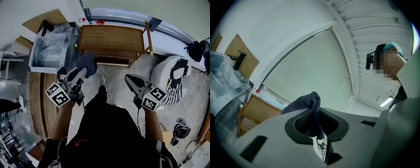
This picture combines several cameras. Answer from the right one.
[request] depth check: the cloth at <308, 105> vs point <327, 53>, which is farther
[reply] point <327, 53>
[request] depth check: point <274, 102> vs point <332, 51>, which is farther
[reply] point <332, 51>
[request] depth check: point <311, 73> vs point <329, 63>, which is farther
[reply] point <329, 63>
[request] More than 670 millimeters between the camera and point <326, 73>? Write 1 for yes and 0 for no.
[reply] 1
